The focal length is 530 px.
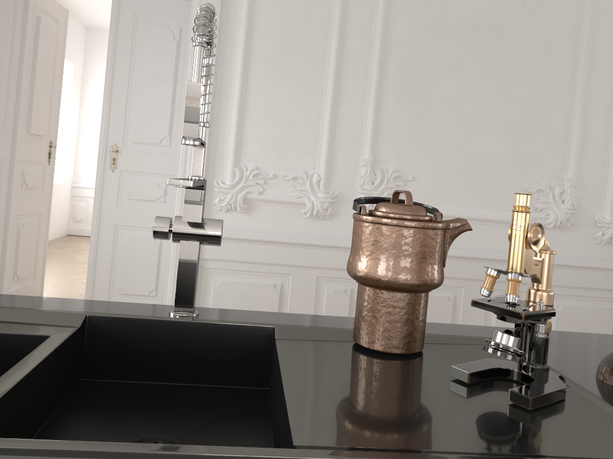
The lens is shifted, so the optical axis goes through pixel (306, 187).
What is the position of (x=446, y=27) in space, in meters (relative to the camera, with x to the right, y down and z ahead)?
(0.93, -1.06, 3.52)

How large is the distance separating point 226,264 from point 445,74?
6.25 ft

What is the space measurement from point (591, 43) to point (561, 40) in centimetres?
22

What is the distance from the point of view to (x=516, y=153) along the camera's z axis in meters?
3.59

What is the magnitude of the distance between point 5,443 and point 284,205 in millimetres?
2921

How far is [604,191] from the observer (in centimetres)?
367

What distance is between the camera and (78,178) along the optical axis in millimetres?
8298

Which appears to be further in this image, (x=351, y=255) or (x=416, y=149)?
(x=416, y=149)

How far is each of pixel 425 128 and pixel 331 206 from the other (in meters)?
0.81

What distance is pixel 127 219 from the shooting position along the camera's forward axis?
3.86 meters

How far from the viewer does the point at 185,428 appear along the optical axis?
817mm

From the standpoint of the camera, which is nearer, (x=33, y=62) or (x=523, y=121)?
(x=523, y=121)

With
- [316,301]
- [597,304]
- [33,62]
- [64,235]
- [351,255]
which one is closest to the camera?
[351,255]

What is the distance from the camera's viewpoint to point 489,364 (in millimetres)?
841

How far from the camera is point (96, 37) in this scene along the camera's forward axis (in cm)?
829

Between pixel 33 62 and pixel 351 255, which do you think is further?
pixel 33 62

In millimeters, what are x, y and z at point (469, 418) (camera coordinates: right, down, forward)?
(208, 297, 677)

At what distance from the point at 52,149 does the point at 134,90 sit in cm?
105

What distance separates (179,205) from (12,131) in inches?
57.5

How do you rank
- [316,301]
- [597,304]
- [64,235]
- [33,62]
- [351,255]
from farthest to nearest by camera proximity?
[64,235]
[33,62]
[597,304]
[316,301]
[351,255]

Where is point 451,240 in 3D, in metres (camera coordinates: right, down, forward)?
(0.26, 0.10, 0.96)

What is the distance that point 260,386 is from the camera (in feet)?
3.25

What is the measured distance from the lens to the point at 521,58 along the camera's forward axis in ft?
11.8
